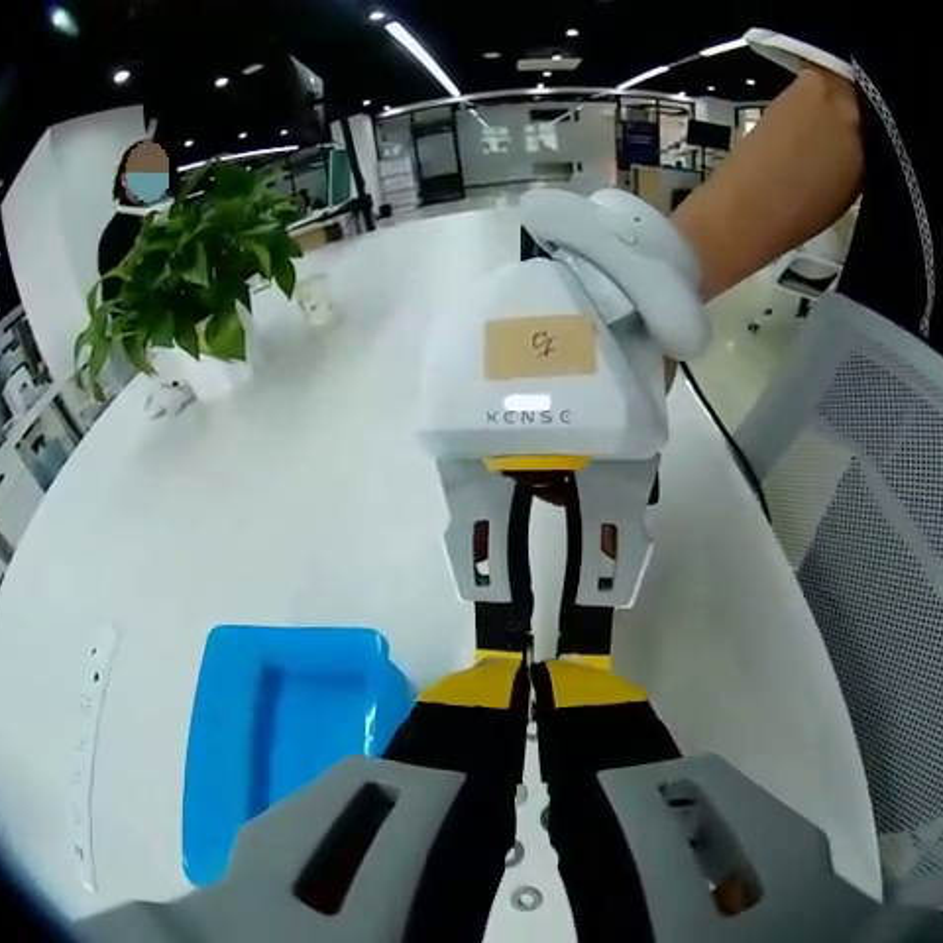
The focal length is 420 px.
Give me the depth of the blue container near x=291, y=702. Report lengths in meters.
about 0.20 m
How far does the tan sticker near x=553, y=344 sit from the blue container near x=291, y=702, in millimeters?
about 251 mm
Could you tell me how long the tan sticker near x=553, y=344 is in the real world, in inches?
about 1 in
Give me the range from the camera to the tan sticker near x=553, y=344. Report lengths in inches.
about 4 in
